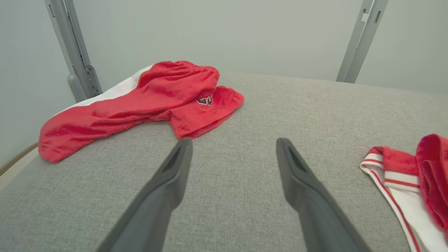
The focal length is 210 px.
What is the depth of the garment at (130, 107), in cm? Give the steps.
Actual size ~ 28.5 cm
Opposite edges: (45, 122), (233, 90)
Apparent size = sqrt((233 - 45)**2 + (122 - 90)**2) = 191 px
Depth = focal length * actual size / apparent size = 210 * 28.5 / 191 = 31.3 cm
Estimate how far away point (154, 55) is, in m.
0.791
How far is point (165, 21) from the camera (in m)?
0.718
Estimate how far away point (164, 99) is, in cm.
31.2
